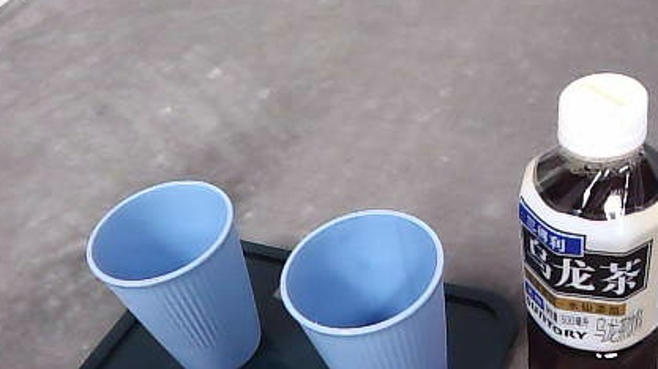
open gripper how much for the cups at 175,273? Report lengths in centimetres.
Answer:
around 7.3 cm
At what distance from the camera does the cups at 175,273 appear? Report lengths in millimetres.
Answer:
around 374 mm
